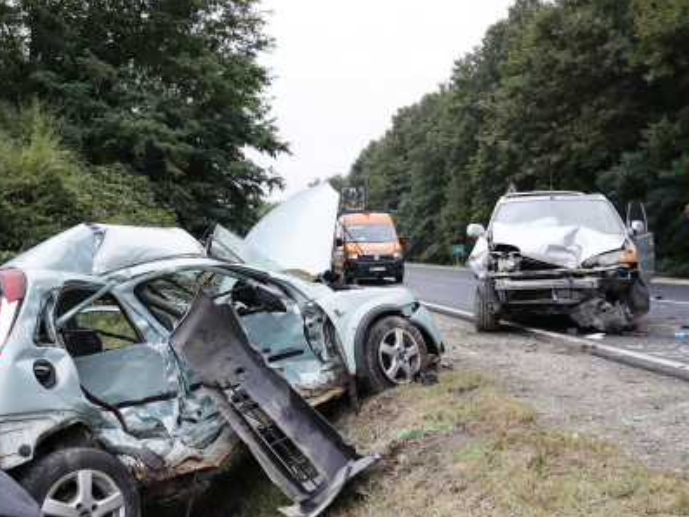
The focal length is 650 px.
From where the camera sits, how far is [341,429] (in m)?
4.75

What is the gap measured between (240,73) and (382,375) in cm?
1485

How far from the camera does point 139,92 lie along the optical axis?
16233 mm

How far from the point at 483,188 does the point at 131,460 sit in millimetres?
34327

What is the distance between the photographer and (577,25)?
2520 cm

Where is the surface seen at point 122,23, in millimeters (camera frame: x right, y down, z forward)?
(-5885, -6193, 17846)

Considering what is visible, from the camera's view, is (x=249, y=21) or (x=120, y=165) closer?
(x=120, y=165)

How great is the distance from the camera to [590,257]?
26.1ft

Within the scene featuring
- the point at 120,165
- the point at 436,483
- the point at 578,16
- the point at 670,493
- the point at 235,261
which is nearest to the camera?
the point at 670,493

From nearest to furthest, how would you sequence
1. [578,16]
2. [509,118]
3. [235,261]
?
[235,261], [578,16], [509,118]

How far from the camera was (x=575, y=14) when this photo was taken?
25579 millimetres

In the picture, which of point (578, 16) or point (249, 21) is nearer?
point (249, 21)

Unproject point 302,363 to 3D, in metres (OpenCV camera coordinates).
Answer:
(-0.32, 0.81, 4.94)

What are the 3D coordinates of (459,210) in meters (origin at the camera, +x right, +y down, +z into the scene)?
(7.83, -3.15, 44.44)

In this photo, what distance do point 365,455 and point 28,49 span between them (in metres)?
15.9

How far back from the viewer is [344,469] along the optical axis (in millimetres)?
3753

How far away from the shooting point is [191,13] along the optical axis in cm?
1853

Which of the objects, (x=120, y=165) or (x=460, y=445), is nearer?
(x=460, y=445)

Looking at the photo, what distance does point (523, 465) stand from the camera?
341cm

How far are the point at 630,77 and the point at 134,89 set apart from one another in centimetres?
1805

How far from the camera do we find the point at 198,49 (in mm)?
18248

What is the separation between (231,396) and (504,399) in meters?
1.96

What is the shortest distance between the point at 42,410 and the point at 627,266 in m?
6.95
